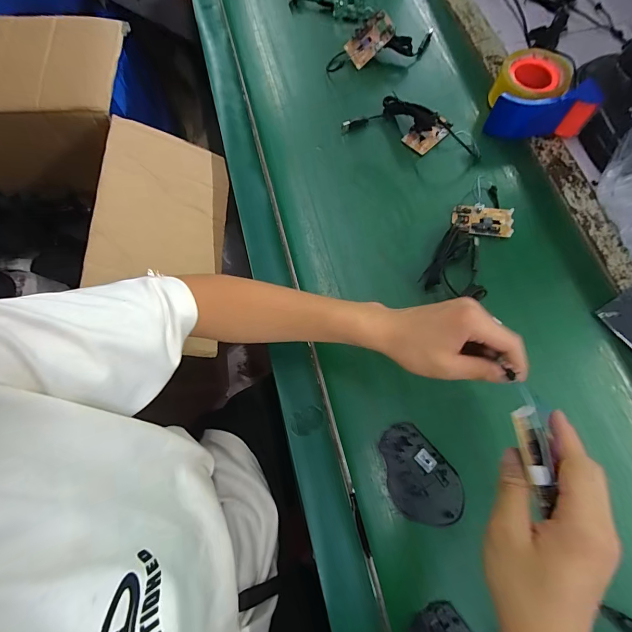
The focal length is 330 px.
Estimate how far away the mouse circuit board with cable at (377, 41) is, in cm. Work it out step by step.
Edges: (329, 61), (430, 43)
Physical size ≈ 18.0 cm
Size in pixels = √((430 − 329)² + (61 − 43)²) = 103 px
Depth = focal length × physical size / size in pixels = 330 × 18.0 / 103 = 57.7 cm
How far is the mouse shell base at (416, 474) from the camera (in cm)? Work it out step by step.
Edges: (382, 432), (457, 521)
Physical size ≈ 13.0 cm
Size in pixels = √((457 − 382)² + (521 − 432)²) = 116 px
Depth = focal length × physical size / size in pixels = 330 × 13.0 / 116 = 37.0 cm
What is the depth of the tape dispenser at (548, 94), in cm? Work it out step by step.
Edges: (488, 96), (602, 96)
Physical size ≈ 17.7 cm
Size in pixels = 602 − 488 = 114 px
Depth = focal length × physical size / size in pixels = 330 × 17.7 / 114 = 51.2 cm
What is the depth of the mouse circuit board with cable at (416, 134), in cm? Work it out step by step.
Edges: (353, 119), (479, 157)
Physical size ≈ 20.6 cm
Size in pixels = √((479 − 353)² + (157 − 119)²) = 132 px
Depth = focal length × physical size / size in pixels = 330 × 20.6 / 132 = 51.5 cm
